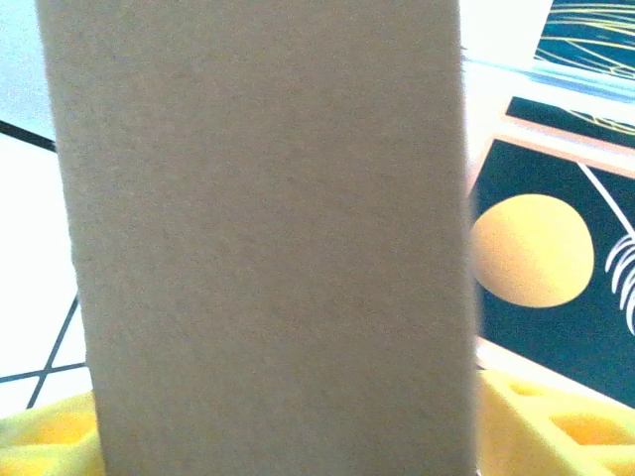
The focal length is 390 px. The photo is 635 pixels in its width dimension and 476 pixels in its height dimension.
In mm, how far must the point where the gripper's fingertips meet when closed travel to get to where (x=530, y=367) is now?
615

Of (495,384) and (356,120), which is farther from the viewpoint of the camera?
(495,384)

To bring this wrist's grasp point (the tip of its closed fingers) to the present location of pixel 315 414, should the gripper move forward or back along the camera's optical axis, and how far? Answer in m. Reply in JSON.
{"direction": "back", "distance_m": 0.035}

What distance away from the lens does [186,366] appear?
0.059 m

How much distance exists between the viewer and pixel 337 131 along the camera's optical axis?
0.179 ft

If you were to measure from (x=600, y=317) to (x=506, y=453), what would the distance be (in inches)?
24.74

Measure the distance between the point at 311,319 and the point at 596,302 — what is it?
669mm

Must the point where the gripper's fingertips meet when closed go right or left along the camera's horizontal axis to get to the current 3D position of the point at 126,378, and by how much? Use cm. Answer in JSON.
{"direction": "left", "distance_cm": 3.0}

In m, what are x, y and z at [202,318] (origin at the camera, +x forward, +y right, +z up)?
(0.058, -0.017, -0.012)

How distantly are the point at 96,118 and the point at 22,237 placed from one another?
4.84 inches

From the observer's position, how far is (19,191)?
0.461 ft

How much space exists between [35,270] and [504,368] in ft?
2.066

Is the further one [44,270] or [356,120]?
[44,270]

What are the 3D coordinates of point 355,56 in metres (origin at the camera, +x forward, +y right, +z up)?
(0.053, 0.005, 0.025)

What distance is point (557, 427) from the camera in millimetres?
64

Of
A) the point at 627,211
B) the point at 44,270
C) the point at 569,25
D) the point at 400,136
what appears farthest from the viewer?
the point at 627,211

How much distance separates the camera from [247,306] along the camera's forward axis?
0.057 meters

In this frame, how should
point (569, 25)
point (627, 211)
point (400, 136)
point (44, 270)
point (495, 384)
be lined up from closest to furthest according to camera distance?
point (400, 136) < point (495, 384) < point (44, 270) < point (569, 25) < point (627, 211)

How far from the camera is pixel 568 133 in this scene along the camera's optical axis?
611 mm

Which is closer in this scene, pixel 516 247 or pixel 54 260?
pixel 54 260

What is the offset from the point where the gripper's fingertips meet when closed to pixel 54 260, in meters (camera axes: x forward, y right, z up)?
(0.069, -0.111, 0.026)

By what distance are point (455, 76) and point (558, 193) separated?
66.2 cm

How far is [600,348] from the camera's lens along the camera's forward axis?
565mm

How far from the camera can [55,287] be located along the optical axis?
169 millimetres

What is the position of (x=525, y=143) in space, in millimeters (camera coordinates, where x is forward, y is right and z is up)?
(629, 339, 157)

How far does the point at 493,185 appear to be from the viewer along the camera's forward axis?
2.090 ft

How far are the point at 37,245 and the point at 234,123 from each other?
0.463 feet
